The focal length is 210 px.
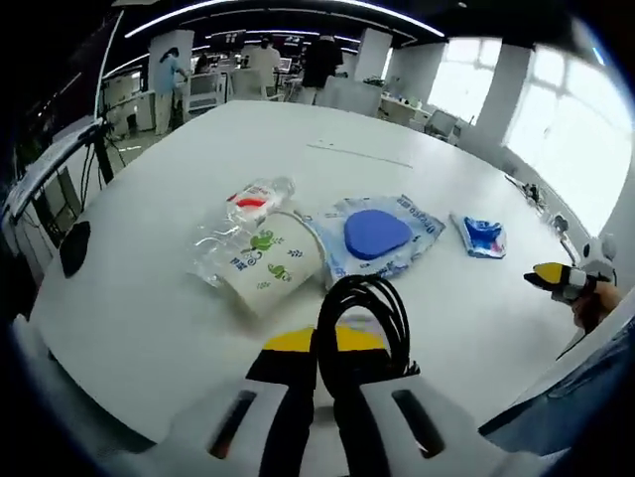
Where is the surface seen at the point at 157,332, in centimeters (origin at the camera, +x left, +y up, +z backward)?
(16.1, -9.2, -13.7)

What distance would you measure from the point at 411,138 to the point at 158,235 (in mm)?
931

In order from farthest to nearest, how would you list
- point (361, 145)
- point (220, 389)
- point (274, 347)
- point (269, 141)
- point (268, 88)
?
point (268, 88) → point (361, 145) → point (269, 141) → point (220, 389) → point (274, 347)

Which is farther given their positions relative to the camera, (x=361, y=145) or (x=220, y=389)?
(x=361, y=145)

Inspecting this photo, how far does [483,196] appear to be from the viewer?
0.532m

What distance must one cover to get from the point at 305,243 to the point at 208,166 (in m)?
0.305

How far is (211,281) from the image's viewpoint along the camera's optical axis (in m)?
0.193

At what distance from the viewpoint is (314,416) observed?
12.1cm

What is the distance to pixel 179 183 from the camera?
0.975ft

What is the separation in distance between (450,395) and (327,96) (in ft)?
5.789

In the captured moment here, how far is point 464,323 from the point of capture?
0.203 meters

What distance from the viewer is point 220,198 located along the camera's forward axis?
28.7 cm

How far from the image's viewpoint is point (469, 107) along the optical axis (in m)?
2.333

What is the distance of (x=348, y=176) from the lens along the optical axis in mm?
399

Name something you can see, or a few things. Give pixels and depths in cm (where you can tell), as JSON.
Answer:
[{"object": "bagged blue sponge", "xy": [378, 235], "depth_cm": 26.9}, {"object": "black coiled cable", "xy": [365, 320]}, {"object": "crushed clear bottle", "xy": [230, 225]}, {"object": "paper cup", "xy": [272, 272], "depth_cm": 15.7}, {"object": "blue tissue pack", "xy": [481, 237], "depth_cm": 32.3}]

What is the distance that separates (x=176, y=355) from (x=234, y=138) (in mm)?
495

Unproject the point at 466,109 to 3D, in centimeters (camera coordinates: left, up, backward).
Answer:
(-237.9, 210.9, -240.9)

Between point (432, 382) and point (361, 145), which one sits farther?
point (361, 145)
